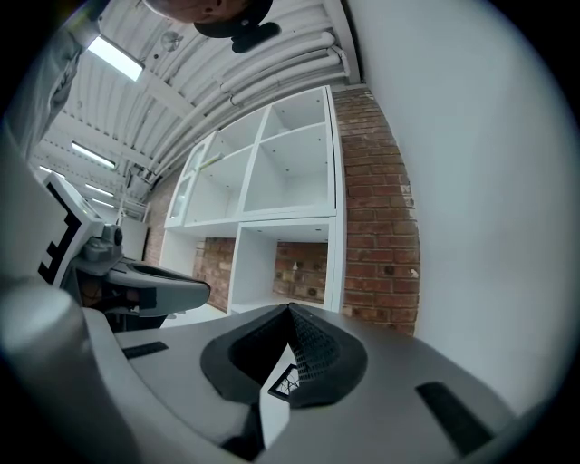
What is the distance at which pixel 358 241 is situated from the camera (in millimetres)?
532

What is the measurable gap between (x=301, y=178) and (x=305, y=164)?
87 millimetres

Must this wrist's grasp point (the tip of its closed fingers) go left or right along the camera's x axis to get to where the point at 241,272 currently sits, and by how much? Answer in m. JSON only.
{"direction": "left", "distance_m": 0.139}

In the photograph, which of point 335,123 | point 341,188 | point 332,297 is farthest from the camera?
point 335,123

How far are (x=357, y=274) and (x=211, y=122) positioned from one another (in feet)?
6.507

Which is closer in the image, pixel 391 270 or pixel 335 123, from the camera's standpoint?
pixel 335 123

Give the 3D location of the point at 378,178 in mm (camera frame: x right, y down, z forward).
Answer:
(415, -259, 549)

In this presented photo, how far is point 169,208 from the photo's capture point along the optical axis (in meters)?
0.707

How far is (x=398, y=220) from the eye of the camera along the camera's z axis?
0.478 m

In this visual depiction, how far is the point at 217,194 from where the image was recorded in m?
0.743

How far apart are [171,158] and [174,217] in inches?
78.18

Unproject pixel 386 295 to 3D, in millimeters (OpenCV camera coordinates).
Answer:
(372, 239, 435)

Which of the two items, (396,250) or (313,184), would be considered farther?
(313,184)

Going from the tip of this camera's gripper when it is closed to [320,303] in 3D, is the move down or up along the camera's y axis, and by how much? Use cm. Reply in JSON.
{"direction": "down", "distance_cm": 24.0}

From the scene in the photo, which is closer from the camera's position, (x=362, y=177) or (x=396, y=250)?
(x=396, y=250)

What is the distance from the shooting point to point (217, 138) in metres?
0.708

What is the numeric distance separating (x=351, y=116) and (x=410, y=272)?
38.46 inches

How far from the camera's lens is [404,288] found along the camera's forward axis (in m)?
0.411

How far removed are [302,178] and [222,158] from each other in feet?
1.312

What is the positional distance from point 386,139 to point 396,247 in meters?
0.600

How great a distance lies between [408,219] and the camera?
1.511ft

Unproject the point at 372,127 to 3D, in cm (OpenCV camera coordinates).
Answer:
(49.5, -63.8, 61.4)

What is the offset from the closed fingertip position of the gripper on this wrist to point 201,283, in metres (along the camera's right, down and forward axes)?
(-0.089, 0.001, 0.022)

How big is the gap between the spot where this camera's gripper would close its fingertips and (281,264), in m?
0.557

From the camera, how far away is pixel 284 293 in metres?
0.612

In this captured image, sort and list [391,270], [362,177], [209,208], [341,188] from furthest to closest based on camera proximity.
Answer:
[209,208] > [362,177] > [391,270] > [341,188]

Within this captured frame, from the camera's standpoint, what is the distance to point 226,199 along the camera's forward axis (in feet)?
2.640
